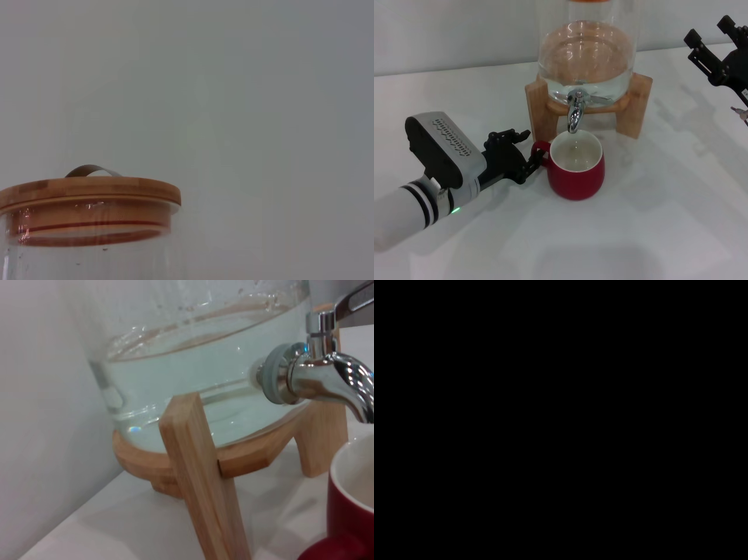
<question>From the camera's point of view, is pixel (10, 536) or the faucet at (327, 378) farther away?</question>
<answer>Farther: pixel (10, 536)</answer>
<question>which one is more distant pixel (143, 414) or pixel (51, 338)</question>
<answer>pixel (51, 338)</answer>
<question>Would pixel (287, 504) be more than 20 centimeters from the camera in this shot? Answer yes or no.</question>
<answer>yes</answer>
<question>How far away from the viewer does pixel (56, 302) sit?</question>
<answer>It's about 35.3 centimeters away.</answer>
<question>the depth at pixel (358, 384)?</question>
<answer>Around 16.7 centimeters.</answer>
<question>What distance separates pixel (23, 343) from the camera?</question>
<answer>Roughly 33.0 centimeters.</answer>
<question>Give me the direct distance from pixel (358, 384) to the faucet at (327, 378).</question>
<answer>I get 1.4 centimeters.</answer>
